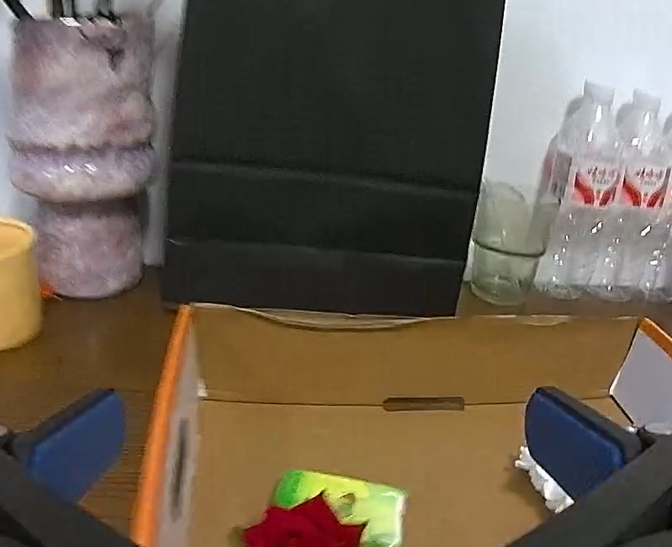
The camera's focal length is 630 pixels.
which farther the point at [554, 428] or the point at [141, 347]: The point at [141, 347]
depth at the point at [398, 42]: 468 mm
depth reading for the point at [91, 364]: 437 mm
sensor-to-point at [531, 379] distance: 440 mm
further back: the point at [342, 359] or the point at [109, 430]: The point at [342, 359]
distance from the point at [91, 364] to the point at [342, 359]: 186 mm
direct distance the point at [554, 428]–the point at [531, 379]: 332 mm
